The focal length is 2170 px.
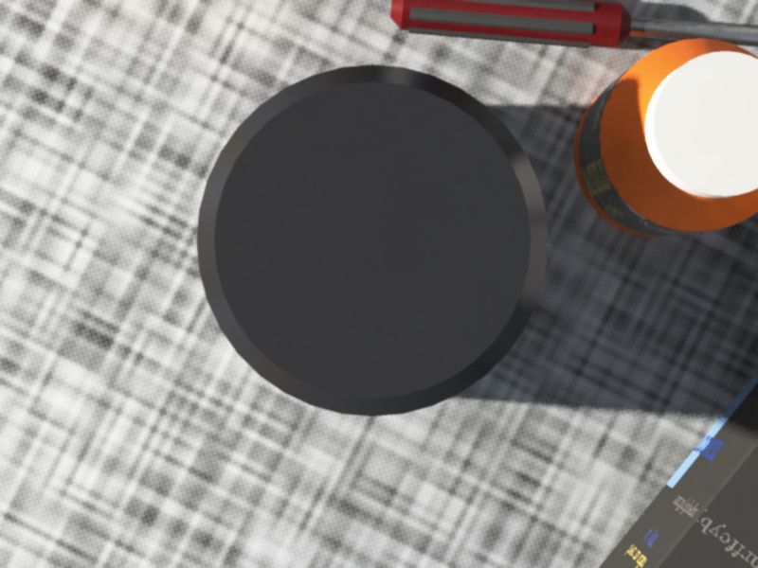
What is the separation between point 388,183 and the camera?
45.2 centimetres

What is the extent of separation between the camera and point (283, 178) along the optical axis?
0.452 meters

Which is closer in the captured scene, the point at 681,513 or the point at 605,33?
the point at 681,513

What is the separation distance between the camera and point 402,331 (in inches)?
17.79

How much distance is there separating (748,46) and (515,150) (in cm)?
13.1

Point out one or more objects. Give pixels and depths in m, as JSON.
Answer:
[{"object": "screwdriver", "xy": [552, 23], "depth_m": 0.549}]

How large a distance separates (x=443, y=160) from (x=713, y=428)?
0.470 ft

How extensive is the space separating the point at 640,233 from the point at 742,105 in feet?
0.338

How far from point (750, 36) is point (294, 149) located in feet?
0.509

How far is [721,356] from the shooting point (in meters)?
0.562

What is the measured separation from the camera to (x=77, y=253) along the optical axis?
562 millimetres

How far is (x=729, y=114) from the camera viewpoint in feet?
1.477

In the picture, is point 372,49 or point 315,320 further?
point 372,49

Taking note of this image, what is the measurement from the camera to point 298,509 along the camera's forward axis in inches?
22.13

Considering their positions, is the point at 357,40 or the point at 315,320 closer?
the point at 315,320

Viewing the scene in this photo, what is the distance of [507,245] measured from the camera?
0.452 metres

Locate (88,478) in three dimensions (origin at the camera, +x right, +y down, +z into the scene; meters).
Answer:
(-0.075, 0.050, 0.562)

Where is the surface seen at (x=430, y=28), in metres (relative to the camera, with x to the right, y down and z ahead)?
(0.013, -0.065, 0.553)
